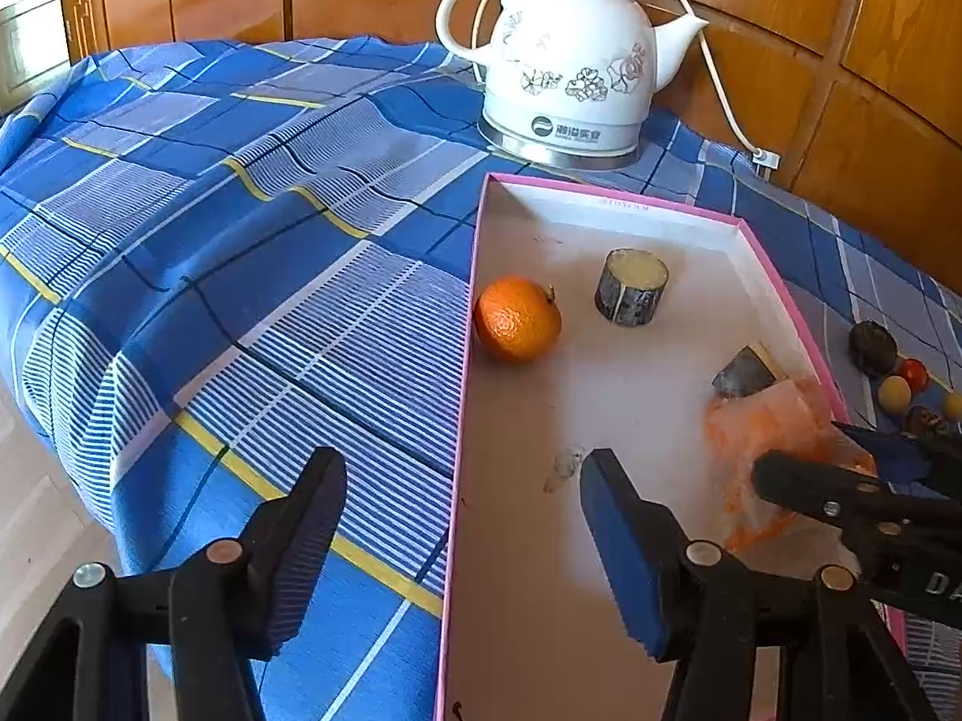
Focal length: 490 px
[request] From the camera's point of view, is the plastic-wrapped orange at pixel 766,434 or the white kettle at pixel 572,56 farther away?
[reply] the white kettle
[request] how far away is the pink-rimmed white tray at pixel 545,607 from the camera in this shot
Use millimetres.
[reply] 148 mm
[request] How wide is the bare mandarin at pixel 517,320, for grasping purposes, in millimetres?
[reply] 37 mm
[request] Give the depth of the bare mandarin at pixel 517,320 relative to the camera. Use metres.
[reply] 0.20 m
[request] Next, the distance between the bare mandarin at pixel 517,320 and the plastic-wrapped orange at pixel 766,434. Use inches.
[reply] 5 in
